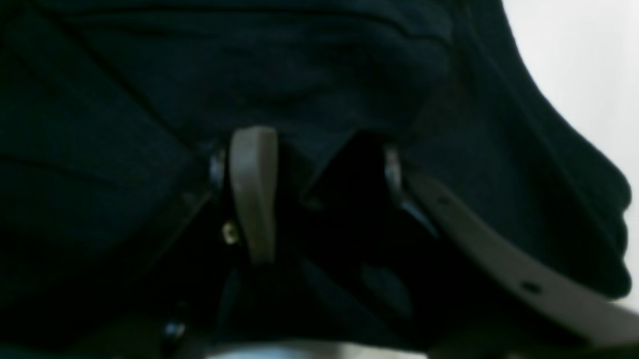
Q: How far off is the spot at (625, 20) from whoever took this picture, in inches?
A: 5.5
Q: How far off is the spot at (618, 95) from whoever took this picture, in inches?
A: 5.4
Q: How far is the spot at (553, 50) to the spot at (542, 9), in inches?
A: 0.7
Q: What distance separates the spot at (581, 99) from the camera, in inches?
A: 5.3
Q: Find the distance between the spot at (553, 50) and the camera. (Unit: inches)
A: 5.4
